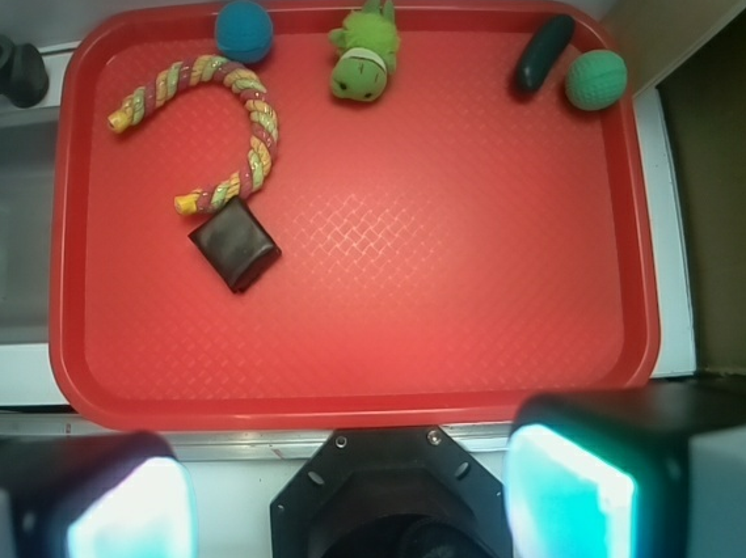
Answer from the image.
- the black block seen at 234,244 width: 1.6 inches
- estimated width of the green ball seen at 597,80: 1.6 inches
- the yellow-green plush animal seen at 362,64 to the green ball seen at 597,80 dist: 6.3 inches
